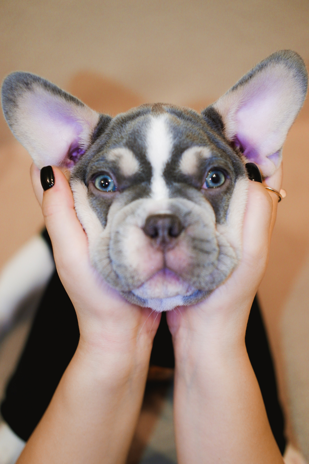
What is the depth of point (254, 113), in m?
0.483
